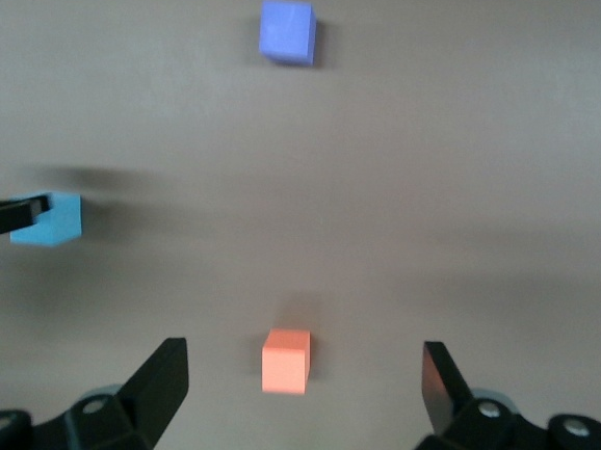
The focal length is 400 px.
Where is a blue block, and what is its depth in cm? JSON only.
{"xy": [287, 33], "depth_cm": 48.4}
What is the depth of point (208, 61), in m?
0.548
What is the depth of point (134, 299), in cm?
61.8
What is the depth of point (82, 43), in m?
0.551
